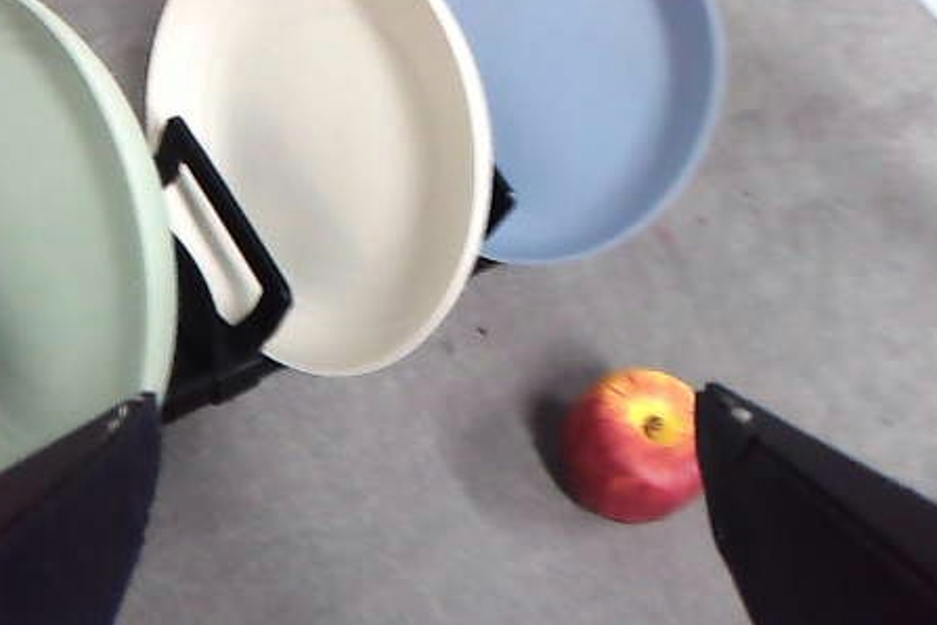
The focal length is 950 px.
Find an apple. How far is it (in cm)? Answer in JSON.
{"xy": [629, 445], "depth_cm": 44.4}
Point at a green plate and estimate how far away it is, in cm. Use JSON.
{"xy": [1, 189], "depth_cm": 36.9}
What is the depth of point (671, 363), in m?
0.561
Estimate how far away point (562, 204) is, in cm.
50.3
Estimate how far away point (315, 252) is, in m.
0.434
